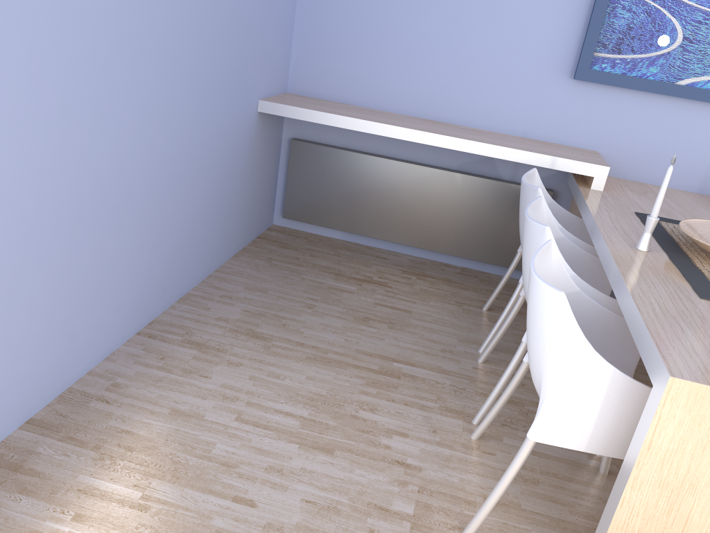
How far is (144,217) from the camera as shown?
2.39 m

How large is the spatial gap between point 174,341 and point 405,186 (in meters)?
1.72

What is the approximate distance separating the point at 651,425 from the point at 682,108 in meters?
2.45

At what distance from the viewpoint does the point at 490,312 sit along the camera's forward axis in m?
3.25

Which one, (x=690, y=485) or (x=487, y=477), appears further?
(x=487, y=477)

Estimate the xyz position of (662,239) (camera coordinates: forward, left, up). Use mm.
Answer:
(2372, -1186, 106)

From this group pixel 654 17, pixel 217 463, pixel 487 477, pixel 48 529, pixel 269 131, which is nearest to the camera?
pixel 48 529

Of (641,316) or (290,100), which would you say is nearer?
(641,316)

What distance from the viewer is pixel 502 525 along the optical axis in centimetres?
185

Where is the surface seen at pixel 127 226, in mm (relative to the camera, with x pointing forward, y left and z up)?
(2283, 843, 148)

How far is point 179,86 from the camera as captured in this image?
2.42 m

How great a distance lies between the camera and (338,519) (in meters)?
1.77

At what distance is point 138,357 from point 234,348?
0.37m

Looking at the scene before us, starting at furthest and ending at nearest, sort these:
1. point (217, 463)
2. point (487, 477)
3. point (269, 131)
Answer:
point (269, 131) → point (487, 477) → point (217, 463)

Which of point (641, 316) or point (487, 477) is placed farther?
point (487, 477)

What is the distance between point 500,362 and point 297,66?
2.08 meters

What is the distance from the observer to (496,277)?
373 cm

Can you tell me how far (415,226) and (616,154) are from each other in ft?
3.90

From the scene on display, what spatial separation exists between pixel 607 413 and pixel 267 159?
8.43 ft

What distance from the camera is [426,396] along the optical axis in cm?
242

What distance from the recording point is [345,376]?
8.11 feet

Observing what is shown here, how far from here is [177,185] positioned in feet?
8.52

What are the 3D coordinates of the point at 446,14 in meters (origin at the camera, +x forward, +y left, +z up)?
(3.35, -0.50, 1.37)
